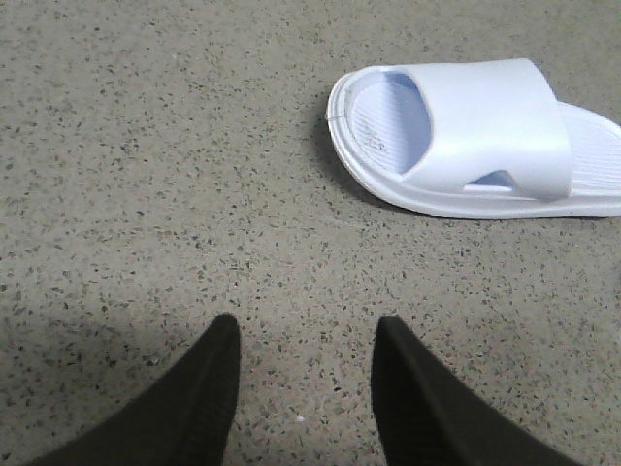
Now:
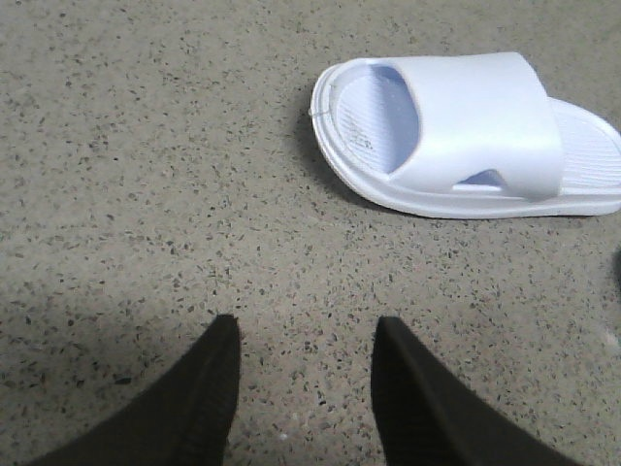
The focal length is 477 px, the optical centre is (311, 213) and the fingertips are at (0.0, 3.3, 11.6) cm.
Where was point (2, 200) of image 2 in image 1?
[43, 197]
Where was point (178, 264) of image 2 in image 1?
[202, 257]
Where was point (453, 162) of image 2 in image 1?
[464, 163]
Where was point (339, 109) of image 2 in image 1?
[353, 114]
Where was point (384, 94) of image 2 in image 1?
[398, 99]
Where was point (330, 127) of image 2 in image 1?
[345, 130]
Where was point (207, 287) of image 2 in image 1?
[229, 279]
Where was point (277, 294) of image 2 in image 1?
[295, 287]
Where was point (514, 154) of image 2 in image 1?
[524, 156]
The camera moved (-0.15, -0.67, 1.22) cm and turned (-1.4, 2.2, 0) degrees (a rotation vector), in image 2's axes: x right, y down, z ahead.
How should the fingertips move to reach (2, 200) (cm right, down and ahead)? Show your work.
In image 1: (43, 197)
Lens distortion: small
With the camera's turn undone = (43, 197) rotated by (1.4, -2.2, 0) degrees = (18, 185)
Parallax in x = 18 − 2 = 16 px
Pixels from centre = 18 − 311 = -293 px
Depth = (focal length × move right − pixels from centre × move ahead) ÷ parallax = (477 × (-0.15) − (-293) × 1.22) ÷ 16 = (-71.55 − (-357.46)) ÷ 16 = 285.91 ÷ 16 = 17.9 cm
Right of the camera ≈ -11.4 cm
Down from the camera ≈ -0.5 cm
Offset = (right, down, depth) − fingertips = (-11.4, -0.5, 17.9) − (0.0, 3.3, 11.6) = (-11.4, -3.8, 6.3) cm
Is that point where the fingertips would close? no
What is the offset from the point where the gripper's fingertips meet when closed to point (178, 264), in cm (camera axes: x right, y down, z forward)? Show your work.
In image 1: (202, 257)
Lens distortion: small
With the camera's turn undone = (202, 257) rotated by (1.4, -2.2, 0) degrees = (183, 246)
Parallax in y = 246 − 264 = -18 px
Pixels from centre = 246 − 213 = 33 px
Depth = (focal length × move down − pixels from centre × move ahead) ÷ parallax = (477 × (-0.67) − 33 × 1.22) ÷ (-18) = (-319.59 − 40.26) ÷ (-18) = -359.85 ÷ (-18) = 20.0 cm
Right of the camera = (x − centre x) × depth ÷ focal length = (178 − 311) × 20.0 ÷ 477 = -5.6 cm
Down from the camera = (y − centre y) × depth ÷ focal length = (264 − 213) × 20.0 ÷ 477 = 2.1 cm
Offset = (right, down, depth) − fingertips = (-5.6, 2.1, 20.0) − (0.0, 3.3, 11.6) = (-5.6, -1.2, 8.4) cm
Is that point where the fingertips would close? no
